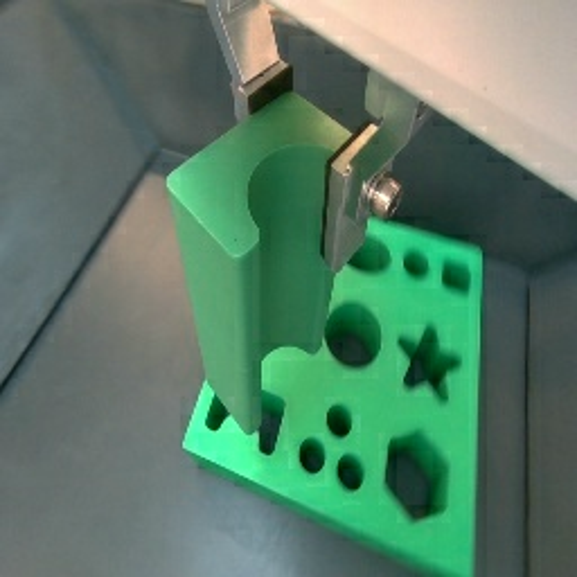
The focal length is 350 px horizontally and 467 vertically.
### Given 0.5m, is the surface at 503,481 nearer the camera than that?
yes

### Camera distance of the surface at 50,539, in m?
0.308m

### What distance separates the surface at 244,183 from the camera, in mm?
115mm

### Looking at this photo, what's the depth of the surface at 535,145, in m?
0.062m

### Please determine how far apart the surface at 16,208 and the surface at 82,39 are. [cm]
19.0cm

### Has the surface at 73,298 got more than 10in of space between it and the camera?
yes

